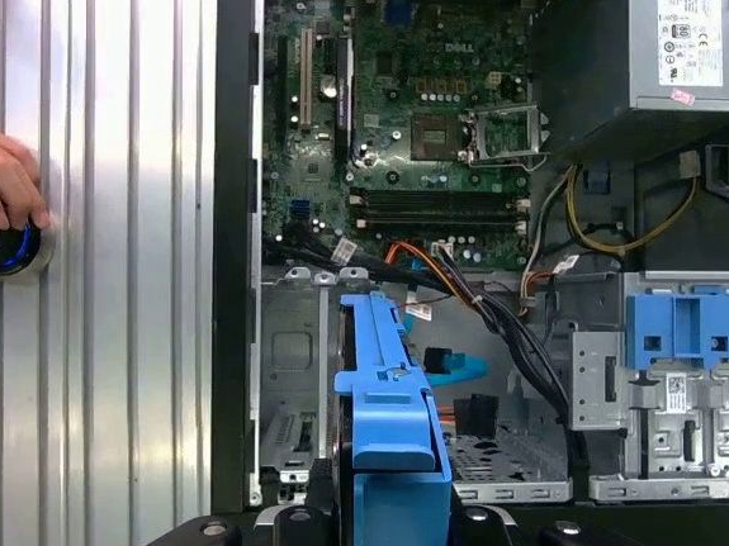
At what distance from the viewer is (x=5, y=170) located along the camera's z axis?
39.5 centimetres

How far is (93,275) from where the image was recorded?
0.448 m

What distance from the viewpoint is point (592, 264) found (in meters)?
0.377

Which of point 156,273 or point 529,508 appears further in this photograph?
point 156,273

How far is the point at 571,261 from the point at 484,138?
0.141 m

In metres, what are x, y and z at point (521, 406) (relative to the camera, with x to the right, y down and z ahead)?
(0.141, 0.119, 0.451)

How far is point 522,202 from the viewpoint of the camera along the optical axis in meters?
0.445

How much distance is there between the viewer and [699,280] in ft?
1.041

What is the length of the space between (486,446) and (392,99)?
30.9 centimetres

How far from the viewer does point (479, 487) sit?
0.297 metres

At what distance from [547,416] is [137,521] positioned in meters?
0.372

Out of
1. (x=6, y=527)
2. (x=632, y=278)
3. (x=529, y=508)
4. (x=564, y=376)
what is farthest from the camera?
(x=6, y=527)

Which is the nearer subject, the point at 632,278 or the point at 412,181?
the point at 632,278

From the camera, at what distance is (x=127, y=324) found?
1.468ft

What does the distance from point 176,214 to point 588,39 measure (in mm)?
367

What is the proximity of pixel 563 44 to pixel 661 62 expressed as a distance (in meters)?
0.106

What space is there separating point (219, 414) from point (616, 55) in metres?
0.342

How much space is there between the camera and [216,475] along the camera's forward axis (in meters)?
0.279

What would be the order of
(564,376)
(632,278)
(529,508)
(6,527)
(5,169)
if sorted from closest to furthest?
(529,508)
(632,278)
(564,376)
(5,169)
(6,527)

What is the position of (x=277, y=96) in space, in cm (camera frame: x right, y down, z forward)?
(-7.8, -15.6, 44.7)

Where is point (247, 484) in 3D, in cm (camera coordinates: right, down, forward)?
(-6.8, 12.3, 28.5)

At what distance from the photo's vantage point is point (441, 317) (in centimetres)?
44.9

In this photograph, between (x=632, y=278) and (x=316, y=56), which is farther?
(x=316, y=56)
